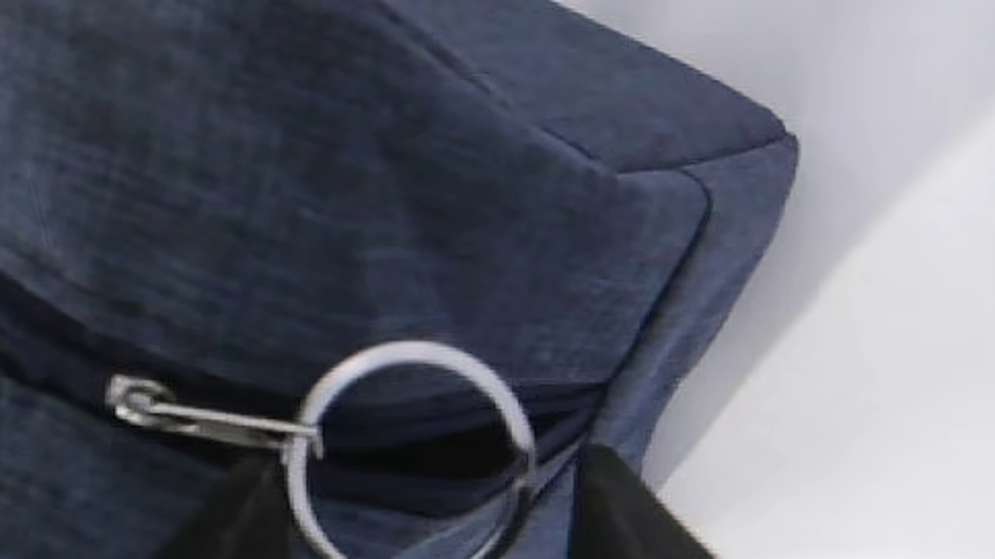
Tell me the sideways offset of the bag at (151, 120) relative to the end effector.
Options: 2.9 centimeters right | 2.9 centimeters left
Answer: 2.9 centimeters left
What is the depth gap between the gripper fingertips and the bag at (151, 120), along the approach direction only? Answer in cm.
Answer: 1.3 centimeters.
